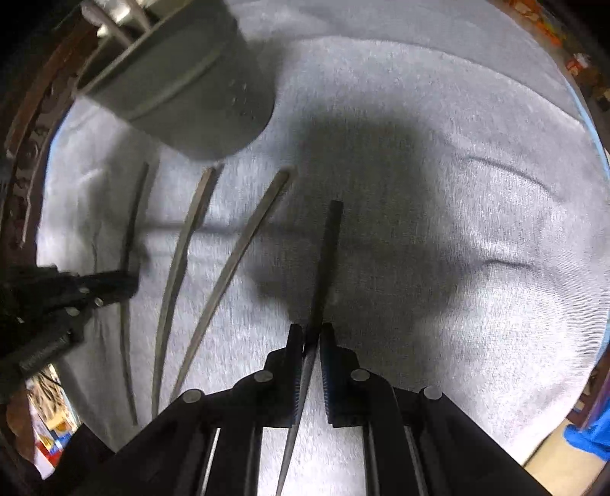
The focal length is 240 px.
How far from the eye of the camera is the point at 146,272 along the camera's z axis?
5.44 inches

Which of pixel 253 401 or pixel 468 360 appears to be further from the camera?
pixel 468 360

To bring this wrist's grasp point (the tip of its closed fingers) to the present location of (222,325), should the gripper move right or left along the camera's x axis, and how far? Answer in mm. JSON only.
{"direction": "left", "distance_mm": 54}

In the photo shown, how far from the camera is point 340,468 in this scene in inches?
5.07

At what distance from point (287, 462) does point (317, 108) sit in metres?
0.250

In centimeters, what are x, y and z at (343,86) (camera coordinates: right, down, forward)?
(2.2, -12.0, 11.9)

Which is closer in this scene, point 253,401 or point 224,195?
point 253,401

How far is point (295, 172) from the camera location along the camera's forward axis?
0.125m

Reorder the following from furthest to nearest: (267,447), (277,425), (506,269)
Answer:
(267,447)
(506,269)
(277,425)

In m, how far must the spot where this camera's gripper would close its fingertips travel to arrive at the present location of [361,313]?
0.030

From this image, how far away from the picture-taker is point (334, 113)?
4.76 inches

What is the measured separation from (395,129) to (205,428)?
0.170 meters

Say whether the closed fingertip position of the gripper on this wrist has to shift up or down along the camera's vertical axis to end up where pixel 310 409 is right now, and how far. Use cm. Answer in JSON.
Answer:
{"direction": "down", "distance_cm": 5.3}

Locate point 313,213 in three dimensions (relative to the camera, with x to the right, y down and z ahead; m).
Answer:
(0.003, -0.029, 0.124)

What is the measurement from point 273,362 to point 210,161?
0.405ft

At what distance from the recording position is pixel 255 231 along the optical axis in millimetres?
128

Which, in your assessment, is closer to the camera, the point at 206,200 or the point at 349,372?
the point at 349,372

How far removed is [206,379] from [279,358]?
82 mm

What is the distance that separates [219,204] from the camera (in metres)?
0.130

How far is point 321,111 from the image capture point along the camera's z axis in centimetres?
12.2

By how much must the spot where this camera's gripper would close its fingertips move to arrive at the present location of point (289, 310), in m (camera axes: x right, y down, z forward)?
(-0.012, -0.013, -0.002)

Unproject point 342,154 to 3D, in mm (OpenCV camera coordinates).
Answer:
(19, -64, 121)

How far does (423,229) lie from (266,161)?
9.8 cm

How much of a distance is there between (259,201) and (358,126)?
75 mm

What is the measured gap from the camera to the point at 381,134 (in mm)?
118

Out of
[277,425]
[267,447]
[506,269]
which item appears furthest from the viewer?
[267,447]

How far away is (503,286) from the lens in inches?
4.32
